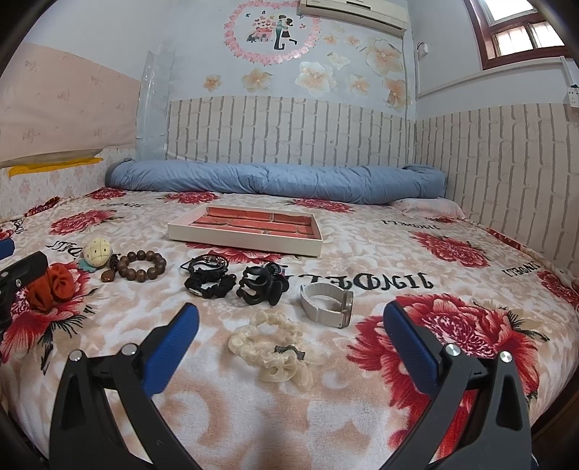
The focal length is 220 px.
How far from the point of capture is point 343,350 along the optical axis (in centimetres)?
19.4

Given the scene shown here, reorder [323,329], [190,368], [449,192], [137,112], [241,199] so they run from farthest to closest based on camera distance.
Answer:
1. [137,112]
2. [449,192]
3. [241,199]
4. [323,329]
5. [190,368]

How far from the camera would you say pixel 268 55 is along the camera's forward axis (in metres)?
1.183

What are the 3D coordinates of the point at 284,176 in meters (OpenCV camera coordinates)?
(-0.026, -0.297, 1.075)

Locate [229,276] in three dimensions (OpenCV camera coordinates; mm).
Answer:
(-87, 56, 306)

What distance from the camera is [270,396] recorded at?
5.42 inches

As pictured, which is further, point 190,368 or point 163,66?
point 163,66

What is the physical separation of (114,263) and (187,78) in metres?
1.578

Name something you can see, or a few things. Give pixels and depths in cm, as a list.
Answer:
- flowered blanket (362, 224): 69.7 cm
- cream scrunchie (271, 351): 16.7 cm

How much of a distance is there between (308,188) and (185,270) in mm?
828

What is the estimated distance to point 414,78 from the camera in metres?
1.227

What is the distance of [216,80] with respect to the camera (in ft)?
4.031

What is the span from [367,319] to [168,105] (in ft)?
5.851

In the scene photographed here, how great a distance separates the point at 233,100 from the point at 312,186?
2.914 feet

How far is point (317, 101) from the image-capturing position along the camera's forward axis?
1.317 m

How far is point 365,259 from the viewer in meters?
0.436

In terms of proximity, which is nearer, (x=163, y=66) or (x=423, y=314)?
(x=423, y=314)

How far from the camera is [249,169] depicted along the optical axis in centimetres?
108.6
